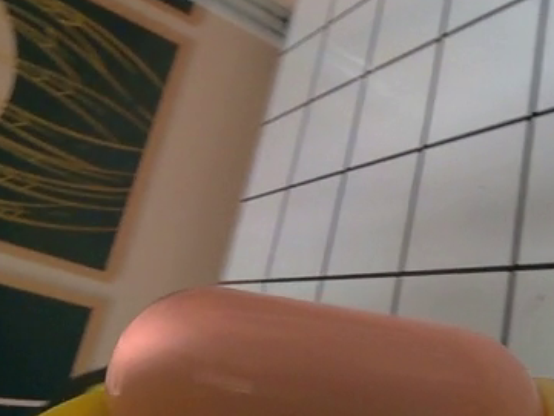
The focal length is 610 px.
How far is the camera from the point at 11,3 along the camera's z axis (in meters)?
0.702

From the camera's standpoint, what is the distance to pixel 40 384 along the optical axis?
0.664 metres

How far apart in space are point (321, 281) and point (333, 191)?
0.087 metres

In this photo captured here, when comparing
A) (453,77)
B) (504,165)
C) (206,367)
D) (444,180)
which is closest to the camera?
(206,367)

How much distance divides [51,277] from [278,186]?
0.893 feet

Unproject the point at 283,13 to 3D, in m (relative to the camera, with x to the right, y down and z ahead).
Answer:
(0.010, -0.274, 0.852)

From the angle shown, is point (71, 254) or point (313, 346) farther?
point (71, 254)

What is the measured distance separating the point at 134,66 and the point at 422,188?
0.456 meters

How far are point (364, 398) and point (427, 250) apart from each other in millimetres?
359

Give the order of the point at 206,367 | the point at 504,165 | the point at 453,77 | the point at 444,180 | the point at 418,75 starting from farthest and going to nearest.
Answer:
the point at 418,75, the point at 453,77, the point at 444,180, the point at 504,165, the point at 206,367

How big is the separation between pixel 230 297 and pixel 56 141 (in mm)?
677

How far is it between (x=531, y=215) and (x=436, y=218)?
8.1cm

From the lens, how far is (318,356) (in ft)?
0.245

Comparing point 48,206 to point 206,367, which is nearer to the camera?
point 206,367

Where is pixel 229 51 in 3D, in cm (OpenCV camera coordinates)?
(-6.4, -21.4, 83.2)

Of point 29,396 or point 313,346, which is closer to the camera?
point 313,346

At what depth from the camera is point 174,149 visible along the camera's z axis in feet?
2.539

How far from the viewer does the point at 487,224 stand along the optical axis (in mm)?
378

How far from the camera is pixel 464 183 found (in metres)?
0.409

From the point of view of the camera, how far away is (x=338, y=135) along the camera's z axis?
580 mm

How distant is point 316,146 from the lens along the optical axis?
0.610 meters

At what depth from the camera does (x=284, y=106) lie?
28.22 inches

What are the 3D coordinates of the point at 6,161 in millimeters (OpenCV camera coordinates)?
(-296, -51, 680)
